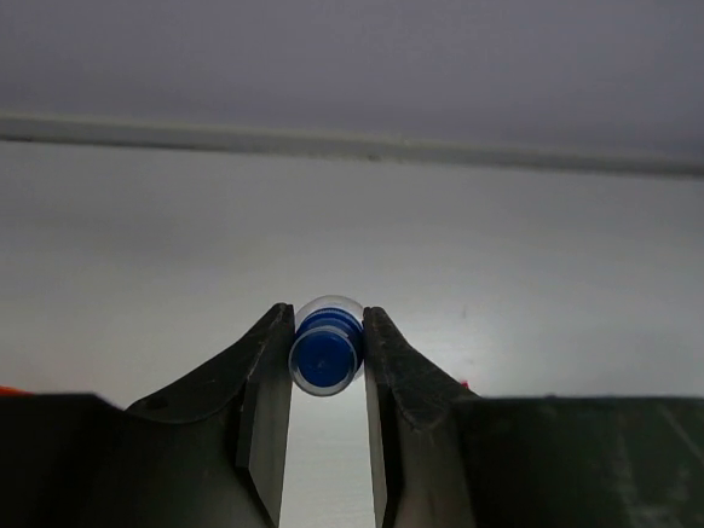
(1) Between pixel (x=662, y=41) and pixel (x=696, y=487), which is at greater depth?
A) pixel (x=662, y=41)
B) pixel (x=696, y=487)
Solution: A)
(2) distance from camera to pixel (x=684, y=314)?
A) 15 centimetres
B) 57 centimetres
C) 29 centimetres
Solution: B)
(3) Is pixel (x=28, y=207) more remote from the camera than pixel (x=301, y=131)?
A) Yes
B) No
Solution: B)
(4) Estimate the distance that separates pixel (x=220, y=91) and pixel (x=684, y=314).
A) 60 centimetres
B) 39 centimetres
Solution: A)
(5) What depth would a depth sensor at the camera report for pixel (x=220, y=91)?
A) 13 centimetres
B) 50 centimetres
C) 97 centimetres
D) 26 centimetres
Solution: B)
